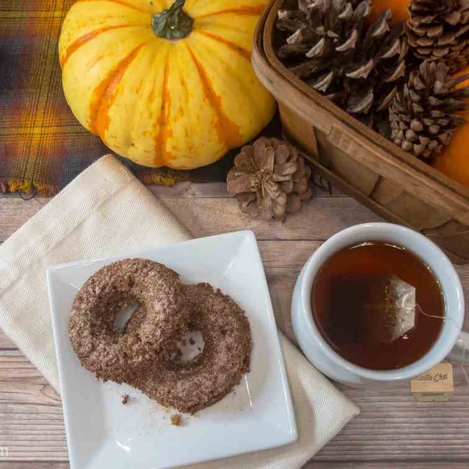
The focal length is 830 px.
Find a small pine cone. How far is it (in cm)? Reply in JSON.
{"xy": [269, 179], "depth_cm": 52.4}
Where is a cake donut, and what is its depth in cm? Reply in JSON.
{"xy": [209, 361], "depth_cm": 49.7}
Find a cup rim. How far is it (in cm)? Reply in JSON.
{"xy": [335, 356], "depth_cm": 44.8}
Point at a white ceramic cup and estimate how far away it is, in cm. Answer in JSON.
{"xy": [356, 372], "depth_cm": 44.3}
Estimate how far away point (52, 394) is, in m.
0.525
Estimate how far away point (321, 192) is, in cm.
55.0
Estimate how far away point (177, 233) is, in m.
0.534
